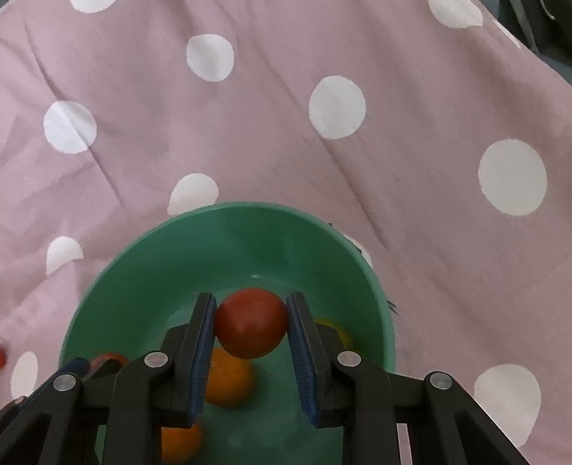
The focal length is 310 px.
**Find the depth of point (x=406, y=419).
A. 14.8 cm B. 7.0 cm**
B.

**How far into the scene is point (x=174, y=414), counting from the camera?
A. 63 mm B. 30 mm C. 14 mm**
A.

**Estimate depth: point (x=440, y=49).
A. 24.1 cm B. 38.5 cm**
A.

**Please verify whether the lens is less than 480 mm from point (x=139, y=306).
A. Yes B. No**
A.

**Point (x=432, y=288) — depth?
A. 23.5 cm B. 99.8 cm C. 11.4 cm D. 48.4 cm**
A.

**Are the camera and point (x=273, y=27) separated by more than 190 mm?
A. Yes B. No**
A.

